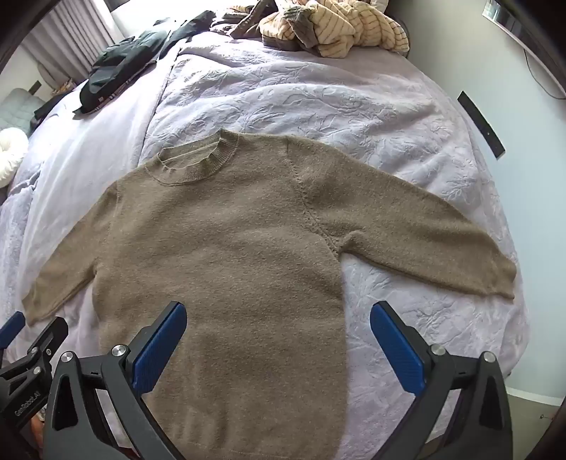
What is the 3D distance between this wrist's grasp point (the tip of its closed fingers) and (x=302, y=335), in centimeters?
13.2

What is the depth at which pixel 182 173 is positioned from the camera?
11.99 inches

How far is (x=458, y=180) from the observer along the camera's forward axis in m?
0.24

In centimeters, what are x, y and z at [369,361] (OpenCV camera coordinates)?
(10.8, 14.4, 21.6)

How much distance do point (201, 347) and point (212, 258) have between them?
117 millimetres

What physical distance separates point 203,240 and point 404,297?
10.69 inches

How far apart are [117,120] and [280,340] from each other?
600 millimetres

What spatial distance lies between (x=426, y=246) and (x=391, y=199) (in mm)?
80

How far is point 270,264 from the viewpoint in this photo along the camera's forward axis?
266mm

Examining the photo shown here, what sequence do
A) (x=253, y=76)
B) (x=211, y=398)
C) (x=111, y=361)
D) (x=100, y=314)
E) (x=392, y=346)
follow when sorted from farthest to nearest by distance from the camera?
1. (x=253, y=76)
2. (x=100, y=314)
3. (x=211, y=398)
4. (x=392, y=346)
5. (x=111, y=361)

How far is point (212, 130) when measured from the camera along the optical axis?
32.4 cm

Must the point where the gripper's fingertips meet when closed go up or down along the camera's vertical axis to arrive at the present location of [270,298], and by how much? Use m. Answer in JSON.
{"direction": "down", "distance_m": 0.033}

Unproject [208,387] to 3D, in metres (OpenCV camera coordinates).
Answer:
(-0.088, 0.186, 0.221)

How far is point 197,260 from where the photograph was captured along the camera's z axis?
0.27m

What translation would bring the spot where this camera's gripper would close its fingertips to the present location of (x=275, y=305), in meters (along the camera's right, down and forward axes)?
(-0.005, 0.040, 0.120)

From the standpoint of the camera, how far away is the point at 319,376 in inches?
8.46

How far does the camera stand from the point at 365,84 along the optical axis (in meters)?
0.33

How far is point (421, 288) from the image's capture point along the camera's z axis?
0.757 feet

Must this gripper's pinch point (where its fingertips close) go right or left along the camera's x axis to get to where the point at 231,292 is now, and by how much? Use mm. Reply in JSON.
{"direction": "left", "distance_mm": 59}

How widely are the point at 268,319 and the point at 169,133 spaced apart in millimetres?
358

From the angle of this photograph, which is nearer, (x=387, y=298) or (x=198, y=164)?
(x=387, y=298)

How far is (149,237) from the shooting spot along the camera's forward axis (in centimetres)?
28.5

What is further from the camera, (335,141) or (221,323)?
(335,141)

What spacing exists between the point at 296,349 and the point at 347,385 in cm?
8.0

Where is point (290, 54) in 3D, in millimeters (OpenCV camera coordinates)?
(29, -442, 380)

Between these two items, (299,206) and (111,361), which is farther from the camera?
(299,206)

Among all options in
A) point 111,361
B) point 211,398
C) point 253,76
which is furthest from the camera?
point 253,76
